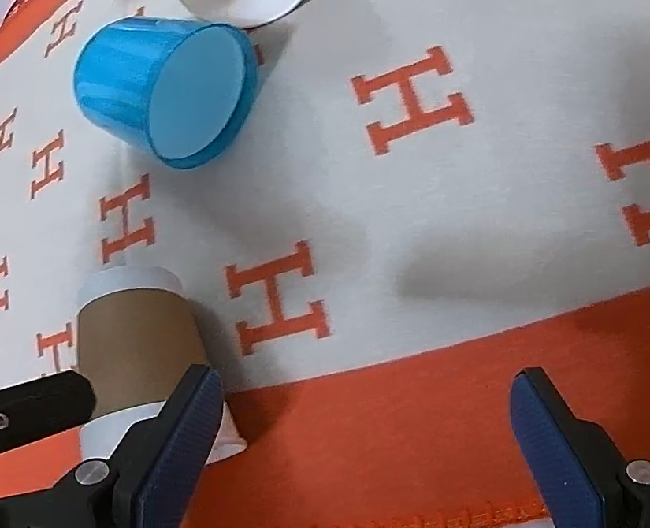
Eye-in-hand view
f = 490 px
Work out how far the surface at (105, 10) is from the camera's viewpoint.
34 cm or so.

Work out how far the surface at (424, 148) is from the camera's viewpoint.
20 cm or so.

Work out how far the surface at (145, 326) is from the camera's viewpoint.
19 cm or so.

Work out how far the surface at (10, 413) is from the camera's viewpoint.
12 cm or so.

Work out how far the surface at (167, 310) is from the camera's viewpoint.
20 cm or so.

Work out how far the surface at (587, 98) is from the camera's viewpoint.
18 cm or so.

